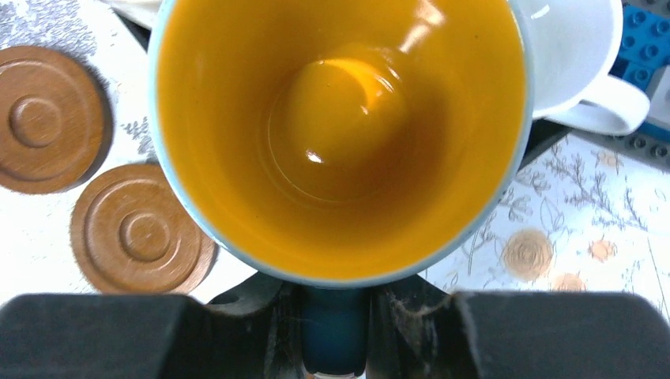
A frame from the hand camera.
The spot at 150,290 or the spot at 389,302, which one's closer?
spot at 389,302
Is the spot at 231,113 nearer than 20 centimetres to the camera or not?
yes
I want to know how far the spot at 150,245 is from the camera. (in centimeters)
25.8
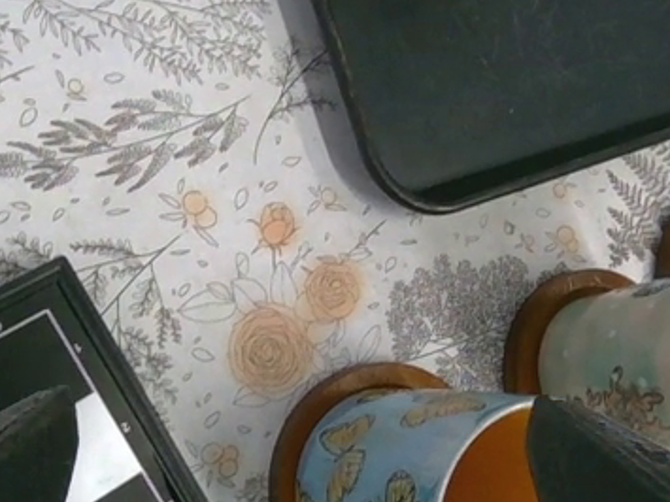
The spot at 625,48 or the spot at 191,402, which one's closer?
spot at 191,402
Is the spot at 431,40 nearer than 90 centimetres to the camera or not?
yes
I want to know how far the spot at 363,123 is from the camera. (in centimeters)
36.4
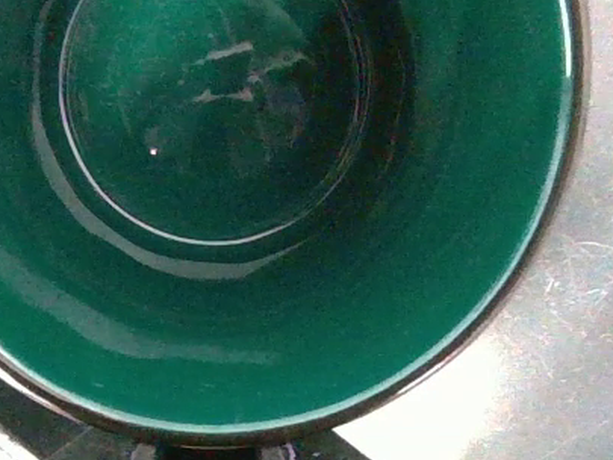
The spot at 114,80 or the spot at 604,29, which one's closer?
spot at 114,80
Is the spot at 44,180 nearer than 30 centimetres to the camera or not?
yes
I want to know how far the spot at 298,433 is from the camera. (in centimeters)
8.7
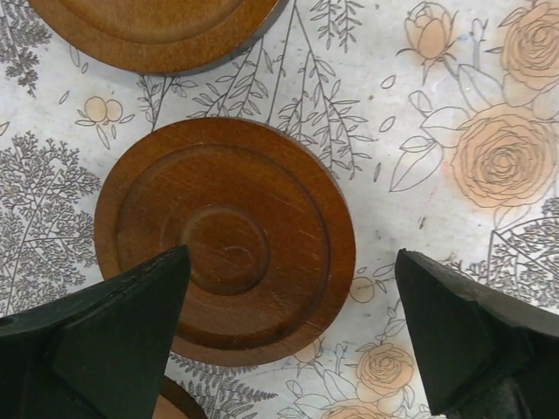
The spot at 250,303 or the spot at 454,168, which one's closer?
spot at 454,168
Is the spot at 313,363 nearer than 40 centimetres to the camera or not?
yes
I want to know how far the spot at 301,230 is from the camera. (in centimeters)
15.4
